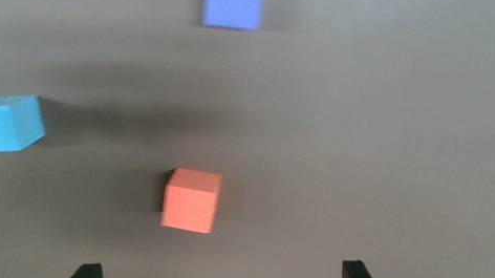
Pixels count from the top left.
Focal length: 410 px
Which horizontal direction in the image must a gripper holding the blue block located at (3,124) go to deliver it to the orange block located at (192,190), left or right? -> right
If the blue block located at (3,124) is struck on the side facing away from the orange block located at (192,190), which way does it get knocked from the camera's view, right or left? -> right
